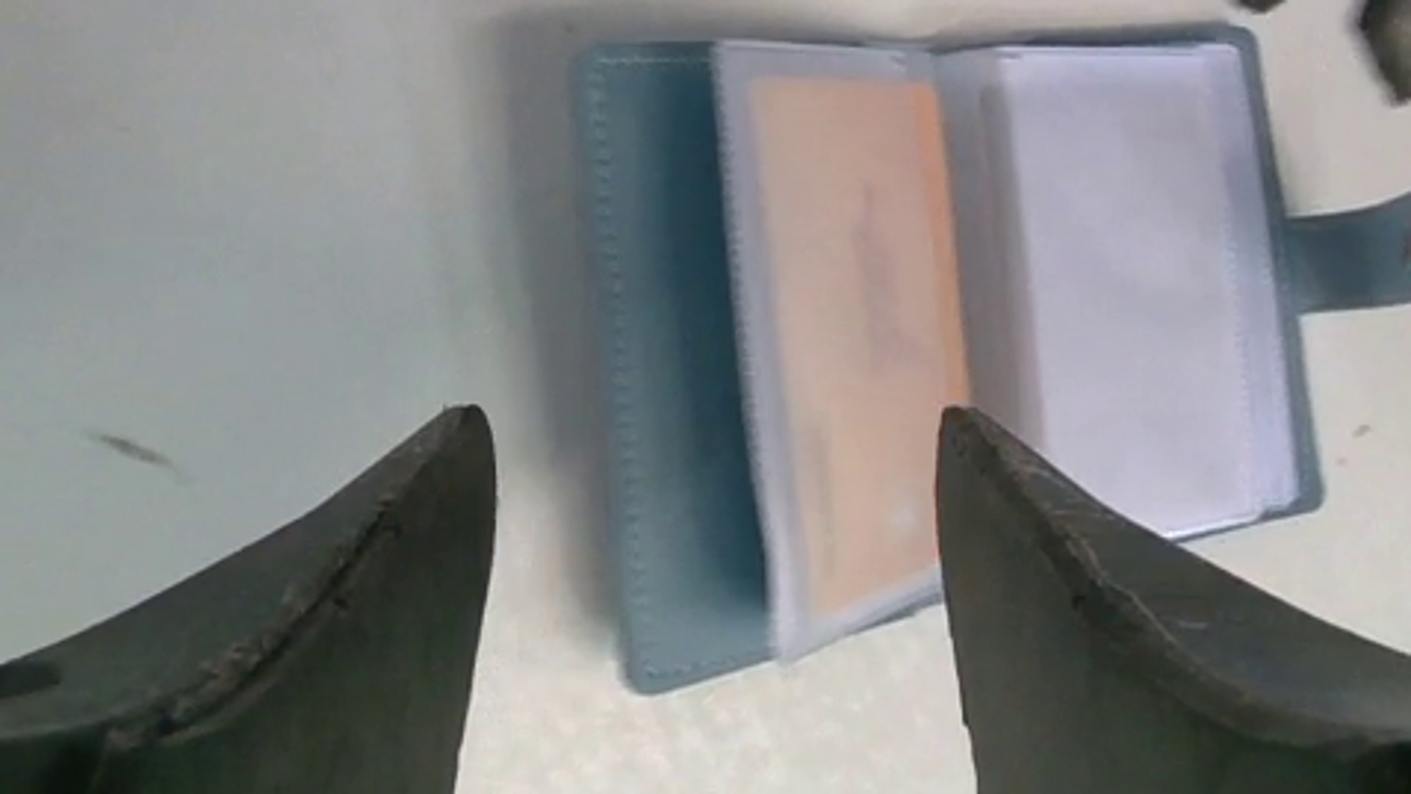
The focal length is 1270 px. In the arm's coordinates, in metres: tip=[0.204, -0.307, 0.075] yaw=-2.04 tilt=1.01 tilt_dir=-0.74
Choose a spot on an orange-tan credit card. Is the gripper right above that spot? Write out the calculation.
Orange-tan credit card: at (845, 137)
Going straight down, the gripper lands at: (556, 423)
Offset right in the picture ≈ 0.044 m
Offset up in the picture ≈ 0.047 m
Picture right, in the arm's axes = (cos(yaw), sin(yaw)) = (cos(-2.04), sin(-2.04)) = (-0.452, -0.892)
Picture up, in the arm's axes = (-sin(yaw), cos(yaw)) = (0.892, -0.452)
Move = offset right × picture right + offset up × picture up = 0.044 × (-0.452, -0.892) + 0.047 × (0.892, -0.452) = (0.022, -0.060) m
New position = tip + move = (0.204, -0.307) + (0.022, -0.060) = (0.226, -0.367) m
Length of the move = √(0.022² + (-0.060)²) = 0.064 m
Lined up (within 0.02 m)? 0.064 ≥ 0.02, so no
